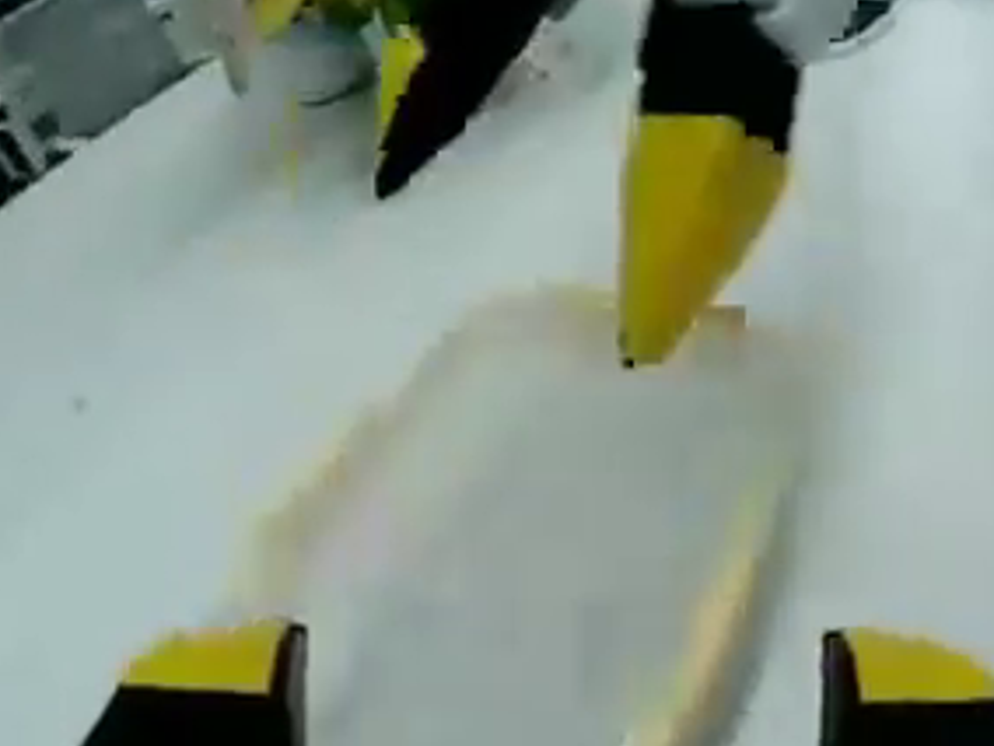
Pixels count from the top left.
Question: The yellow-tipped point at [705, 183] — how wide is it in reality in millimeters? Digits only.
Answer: 23

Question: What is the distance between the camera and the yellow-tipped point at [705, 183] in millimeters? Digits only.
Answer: 125

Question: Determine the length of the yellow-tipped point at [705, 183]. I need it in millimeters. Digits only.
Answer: 36

